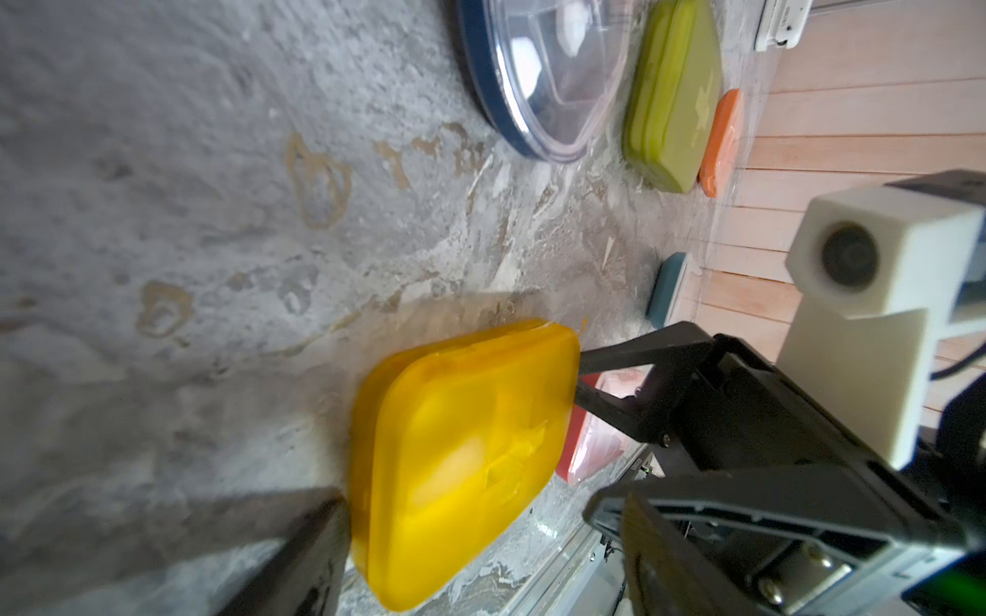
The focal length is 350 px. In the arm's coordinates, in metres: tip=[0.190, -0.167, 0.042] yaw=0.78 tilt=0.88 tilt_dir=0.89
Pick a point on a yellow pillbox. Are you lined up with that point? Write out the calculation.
Yellow pillbox: pixel (465, 452)
Spot straight below the gripper: (458, 491)
Error right in the picture ≈ 0.003 m
Error up in the picture ≈ 0.011 m
Picture right, in the arm's axes = (cos(yaw), sin(yaw)) = (cos(0.78), sin(0.78)) = (0.711, 0.703)
Picture up, in the arm's axes = (-sin(yaw), cos(yaw)) = (-0.703, 0.711)
Move = error right × picture right + error up × picture up = 0.003 × (0.711, 0.703) + 0.011 × (-0.703, 0.711) = (-0.006, 0.010) m
Goal = tip + move = (0.190, -0.167) + (-0.006, 0.010) = (0.184, -0.157) m
Distance to move = √((-0.006)² + 0.010²) = 0.012 m
Lined up (within 0.02 m)? 0.012 < 0.02, so yes
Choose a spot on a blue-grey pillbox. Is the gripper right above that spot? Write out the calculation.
Blue-grey pillbox: pixel (670, 288)
Spot straight below the gripper: (458, 491)
Error right in the picture ≈ 0.263 m
Error up in the picture ≈ -0.008 m (measured in the arm's xy plane; from this camera angle, the point appears above the landing spot)
Picture right, in the arm's axes = (cos(yaw), sin(yaw)) = (cos(0.78), sin(0.78)) = (0.711, 0.703)
Picture up, in the arm's axes = (-sin(yaw), cos(yaw)) = (-0.703, 0.711)
Move = error right × picture right + error up × picture up = 0.263 × (0.711, 0.703) + (-0.008) × (-0.703, 0.711) = (0.193, 0.179) m
Goal = tip + move = (0.190, -0.167) + (0.193, 0.179) = (0.383, 0.012) m
Distance to move = √(0.193² + 0.179²) = 0.263 m
Lined up (within 0.02 m)? 0.263 ≥ 0.02, so no
